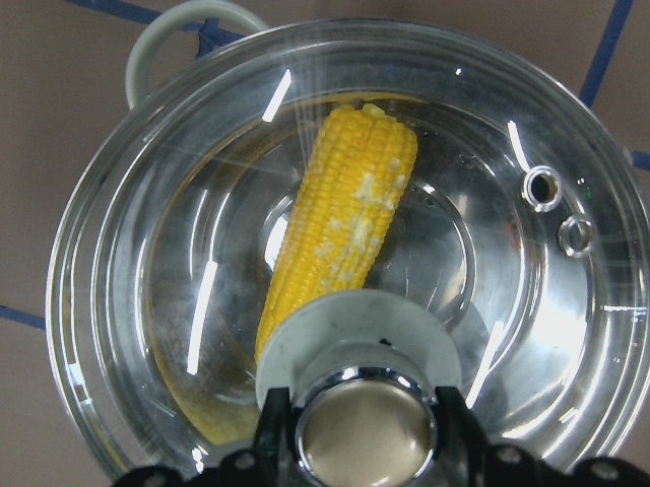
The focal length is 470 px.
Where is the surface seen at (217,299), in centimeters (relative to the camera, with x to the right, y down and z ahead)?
(-6.2, 3.2, 27.0)

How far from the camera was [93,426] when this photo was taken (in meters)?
0.19

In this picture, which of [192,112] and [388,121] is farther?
[388,121]

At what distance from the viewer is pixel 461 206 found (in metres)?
0.27

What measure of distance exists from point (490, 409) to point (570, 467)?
0.05 metres

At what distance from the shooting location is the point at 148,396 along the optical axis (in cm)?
21.7

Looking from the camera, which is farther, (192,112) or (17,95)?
(17,95)

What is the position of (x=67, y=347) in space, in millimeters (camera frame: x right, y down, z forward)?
(-104, 42, 188)

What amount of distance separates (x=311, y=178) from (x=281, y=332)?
3.77 inches

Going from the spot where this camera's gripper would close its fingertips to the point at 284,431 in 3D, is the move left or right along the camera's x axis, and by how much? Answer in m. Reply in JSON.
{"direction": "left", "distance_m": 0.023}

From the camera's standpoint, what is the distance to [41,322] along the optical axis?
363 mm

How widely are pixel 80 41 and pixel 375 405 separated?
30.5 centimetres

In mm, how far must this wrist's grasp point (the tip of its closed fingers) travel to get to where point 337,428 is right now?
27

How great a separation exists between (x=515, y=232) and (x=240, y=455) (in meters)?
0.20

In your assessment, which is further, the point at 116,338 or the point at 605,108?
the point at 605,108

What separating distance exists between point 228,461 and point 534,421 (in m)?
0.18

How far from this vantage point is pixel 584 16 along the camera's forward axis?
284mm

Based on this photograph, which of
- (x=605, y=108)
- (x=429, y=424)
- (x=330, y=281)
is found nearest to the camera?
(x=429, y=424)

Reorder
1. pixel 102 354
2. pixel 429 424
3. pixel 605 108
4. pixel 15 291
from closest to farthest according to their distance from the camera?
pixel 429 424 → pixel 102 354 → pixel 605 108 → pixel 15 291

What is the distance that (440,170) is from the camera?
253 millimetres

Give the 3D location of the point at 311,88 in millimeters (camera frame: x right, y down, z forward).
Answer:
(-6, -62, 188)

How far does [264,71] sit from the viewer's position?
0.18 metres

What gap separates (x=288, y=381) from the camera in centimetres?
15.8

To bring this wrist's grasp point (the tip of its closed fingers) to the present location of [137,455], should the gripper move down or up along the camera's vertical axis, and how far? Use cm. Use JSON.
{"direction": "down", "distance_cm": 3.6}

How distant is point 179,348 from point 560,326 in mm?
190

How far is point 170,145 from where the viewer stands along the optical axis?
0.619ft

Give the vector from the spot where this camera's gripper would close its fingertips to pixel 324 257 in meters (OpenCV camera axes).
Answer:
(-0.013, -0.051, 0.070)
